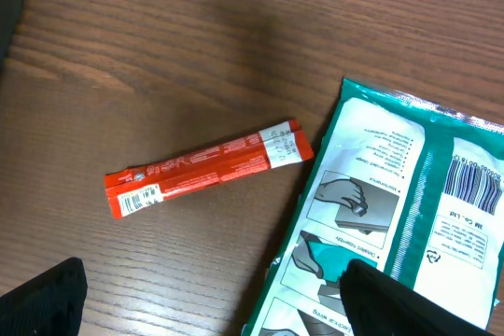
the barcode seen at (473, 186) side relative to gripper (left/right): right
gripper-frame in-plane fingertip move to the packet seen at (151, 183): left 4 centimetres, down 4 centimetres
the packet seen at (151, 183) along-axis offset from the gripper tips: 13 centimetres
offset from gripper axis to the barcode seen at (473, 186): right 18 centimetres, down 3 centimetres
